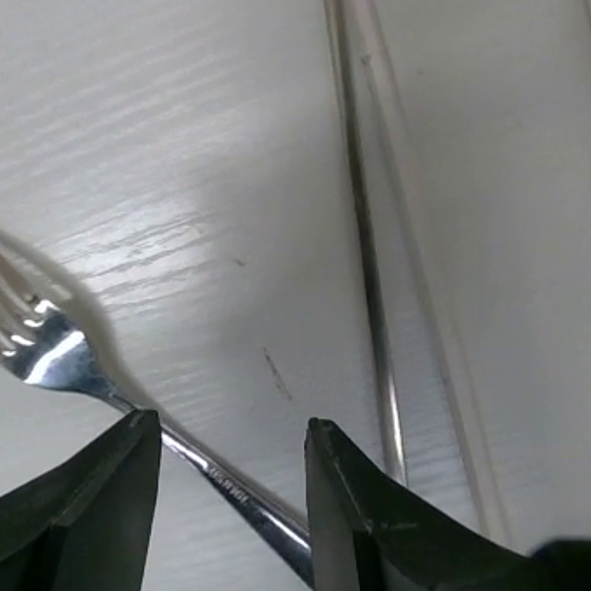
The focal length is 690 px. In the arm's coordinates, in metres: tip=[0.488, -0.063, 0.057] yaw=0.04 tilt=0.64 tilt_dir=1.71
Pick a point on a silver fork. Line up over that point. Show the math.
Silver fork: at (6, 312)
Spot straight below the gripper: (245, 378)
Gap right in the image ≈ -0.067 m
Gap up in the image ≈ 0.018 m
Image right, in the arm's axes = (cos(yaw), sin(yaw)) = (cos(0.04), sin(0.04)) = (0.999, 0.040)
Image up, in the arm's axes = (-sin(yaw), cos(yaw)) = (-0.040, 0.999)
Move = gap right × image right + gap up × image up = -0.067 × (0.999, 0.040) + 0.018 × (-0.040, 0.999) = (-0.068, 0.015) m
Target = tip + move = (0.488, -0.063) + (-0.068, 0.015) = (0.420, -0.048) m
Length of the move = √((-0.068)² + 0.015²) = 0.070 m
Already lined up (within 0.02 m)? 0.070 ≥ 0.02, so no
